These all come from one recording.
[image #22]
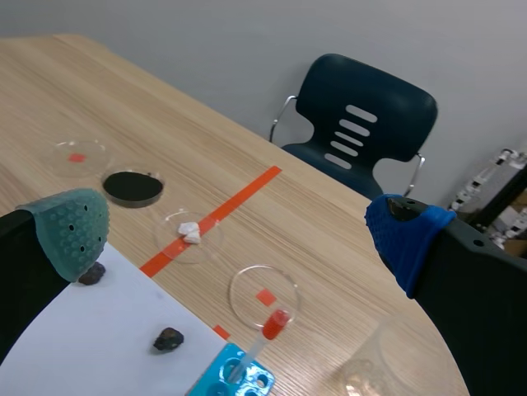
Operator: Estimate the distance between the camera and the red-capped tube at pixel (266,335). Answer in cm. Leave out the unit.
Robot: 22.1
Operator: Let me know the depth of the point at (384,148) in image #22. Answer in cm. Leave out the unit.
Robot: 111.2
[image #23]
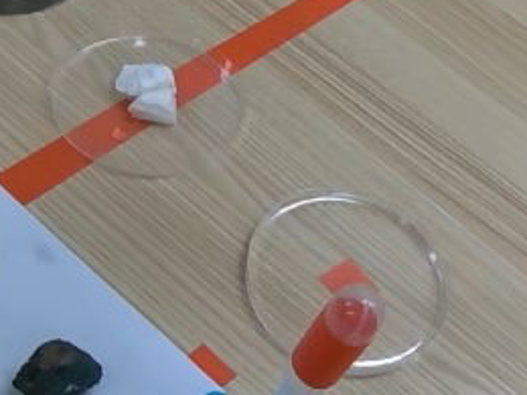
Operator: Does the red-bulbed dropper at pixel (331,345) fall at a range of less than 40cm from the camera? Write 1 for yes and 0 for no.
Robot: 1
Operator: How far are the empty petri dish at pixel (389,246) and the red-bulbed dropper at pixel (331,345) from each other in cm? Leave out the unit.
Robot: 21.2
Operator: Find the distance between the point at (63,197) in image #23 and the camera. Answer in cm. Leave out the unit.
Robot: 35.5
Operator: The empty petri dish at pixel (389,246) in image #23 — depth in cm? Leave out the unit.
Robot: 37.1
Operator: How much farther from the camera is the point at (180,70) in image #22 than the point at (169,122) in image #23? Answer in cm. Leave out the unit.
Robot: 84.0
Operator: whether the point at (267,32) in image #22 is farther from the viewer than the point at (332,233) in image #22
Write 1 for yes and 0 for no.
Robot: 1
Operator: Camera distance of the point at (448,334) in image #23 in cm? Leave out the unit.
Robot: 34.7
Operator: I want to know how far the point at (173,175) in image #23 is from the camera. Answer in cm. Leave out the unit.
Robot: 37.3
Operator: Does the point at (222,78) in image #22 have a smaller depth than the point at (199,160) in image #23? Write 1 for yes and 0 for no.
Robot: 0
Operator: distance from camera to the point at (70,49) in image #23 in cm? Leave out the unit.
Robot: 40.8
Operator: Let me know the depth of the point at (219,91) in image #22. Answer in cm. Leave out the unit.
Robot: 126.1
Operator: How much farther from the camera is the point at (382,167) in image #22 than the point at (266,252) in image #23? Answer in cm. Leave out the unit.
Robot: 103.6
